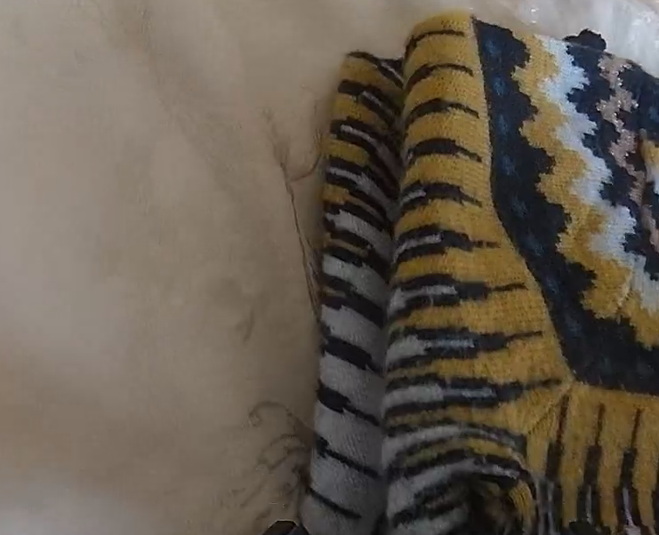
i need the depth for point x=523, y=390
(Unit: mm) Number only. 147
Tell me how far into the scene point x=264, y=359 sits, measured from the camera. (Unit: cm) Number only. 16.3
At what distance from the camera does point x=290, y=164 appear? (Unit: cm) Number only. 18.6
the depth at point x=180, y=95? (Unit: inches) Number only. 7.2
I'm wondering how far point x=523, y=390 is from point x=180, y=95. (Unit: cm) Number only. 12.3
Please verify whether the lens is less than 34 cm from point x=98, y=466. Yes.
